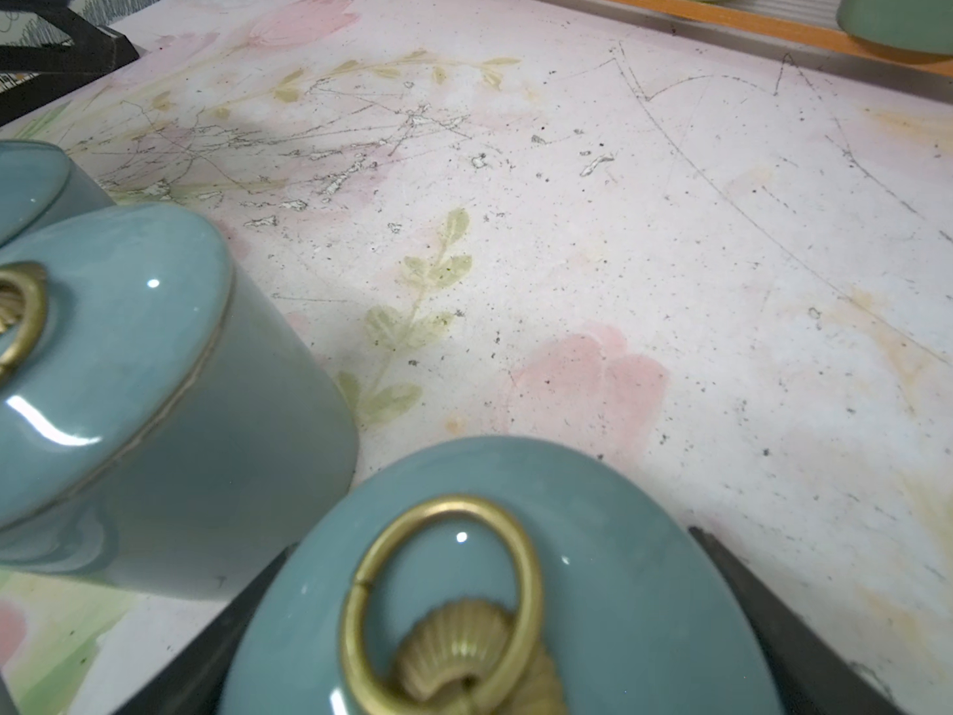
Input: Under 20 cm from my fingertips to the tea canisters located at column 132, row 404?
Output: yep
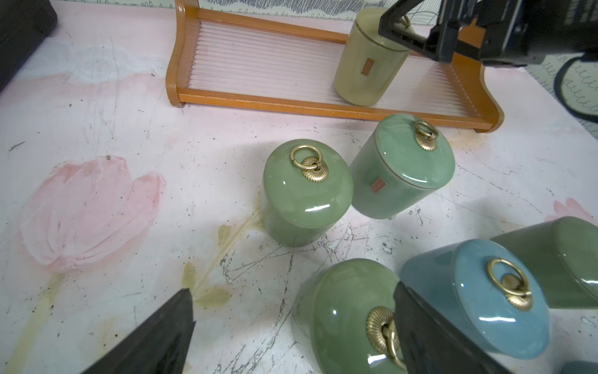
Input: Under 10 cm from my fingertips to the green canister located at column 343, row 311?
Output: yep
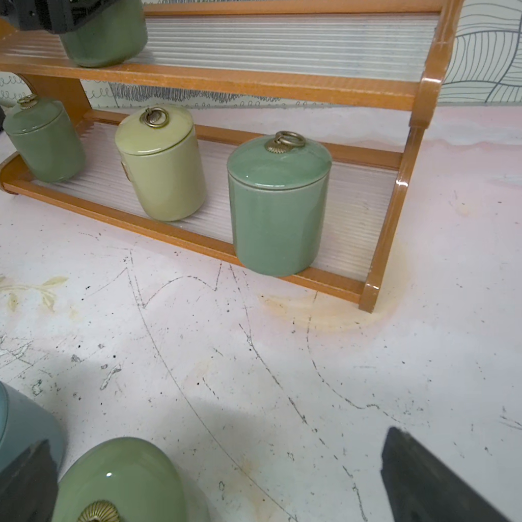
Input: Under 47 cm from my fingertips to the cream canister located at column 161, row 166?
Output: yep
